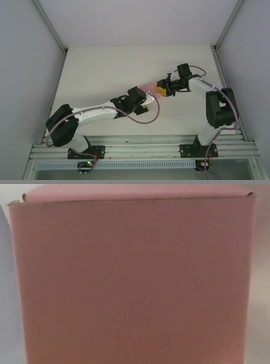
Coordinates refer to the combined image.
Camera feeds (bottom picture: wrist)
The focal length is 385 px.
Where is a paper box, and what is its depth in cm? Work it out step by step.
Pixel: (132, 323)
Edge pixels: (24, 335), (245, 335)
Size in pixels = 245 - 24 = 221 px
Real size ≈ 4.1 cm
Depth = focal length * real size / size in pixels = 385 * 4.1 / 221 = 7.1 cm
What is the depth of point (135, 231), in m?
0.065
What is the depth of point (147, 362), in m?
0.072
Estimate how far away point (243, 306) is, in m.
0.069
